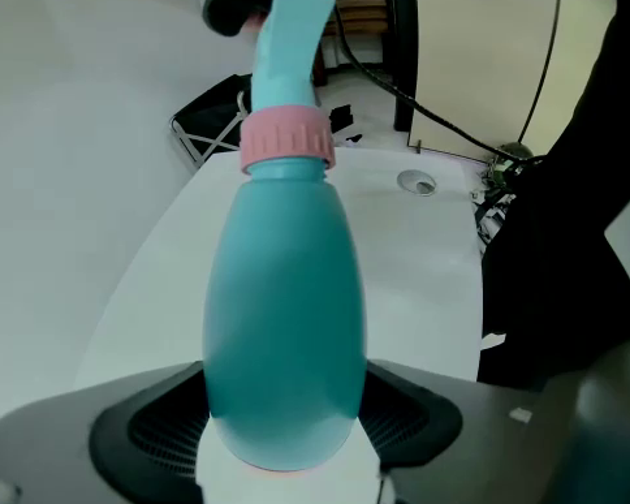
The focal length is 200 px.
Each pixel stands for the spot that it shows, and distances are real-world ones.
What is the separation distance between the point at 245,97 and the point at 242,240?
0.991 m

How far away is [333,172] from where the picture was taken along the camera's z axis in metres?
0.362

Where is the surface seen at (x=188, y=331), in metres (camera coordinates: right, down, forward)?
(-0.180, 0.113, 0.230)

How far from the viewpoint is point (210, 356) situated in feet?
0.174

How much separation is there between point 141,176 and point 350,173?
1089 millimetres

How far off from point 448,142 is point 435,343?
1584 mm

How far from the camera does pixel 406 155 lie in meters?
0.369

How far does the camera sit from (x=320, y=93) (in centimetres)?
254.2

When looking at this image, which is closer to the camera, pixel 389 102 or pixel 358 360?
pixel 358 360

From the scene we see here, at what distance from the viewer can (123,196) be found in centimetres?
69.5

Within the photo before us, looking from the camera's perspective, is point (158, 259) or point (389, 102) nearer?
point (158, 259)

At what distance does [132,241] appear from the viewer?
0.779 meters

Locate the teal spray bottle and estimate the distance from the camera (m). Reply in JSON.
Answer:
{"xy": [285, 289], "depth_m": 0.053}

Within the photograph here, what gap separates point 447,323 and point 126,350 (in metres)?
0.476

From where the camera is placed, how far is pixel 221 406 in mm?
53

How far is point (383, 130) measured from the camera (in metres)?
1.716

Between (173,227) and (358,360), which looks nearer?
(358,360)

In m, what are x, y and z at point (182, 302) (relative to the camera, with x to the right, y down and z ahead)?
(-0.204, 0.078, 0.255)
